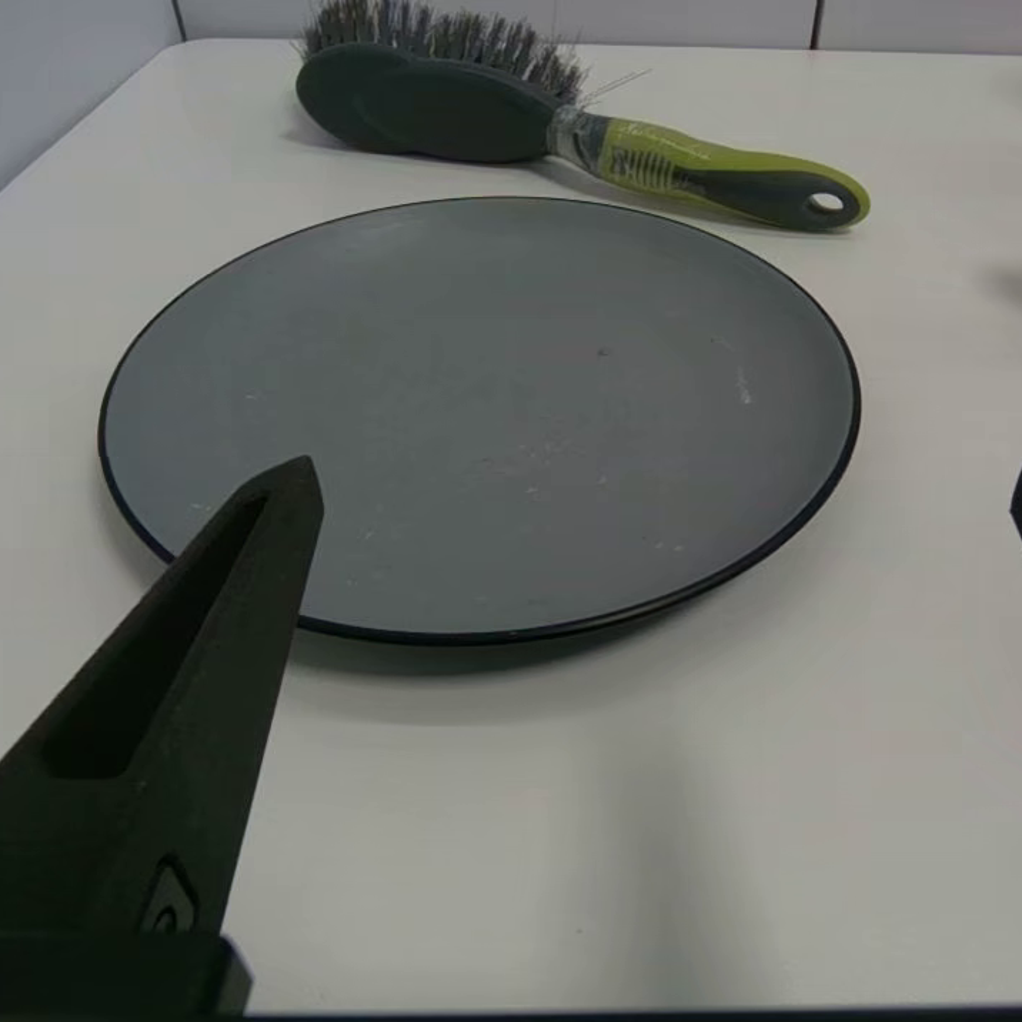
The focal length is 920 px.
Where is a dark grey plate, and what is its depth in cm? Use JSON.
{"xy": [483, 400], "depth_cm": 29.2}
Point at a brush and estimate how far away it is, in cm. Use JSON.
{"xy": [568, 130], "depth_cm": 41.5}
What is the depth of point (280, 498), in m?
0.108
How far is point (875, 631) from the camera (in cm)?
23.3
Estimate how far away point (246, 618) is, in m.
0.093
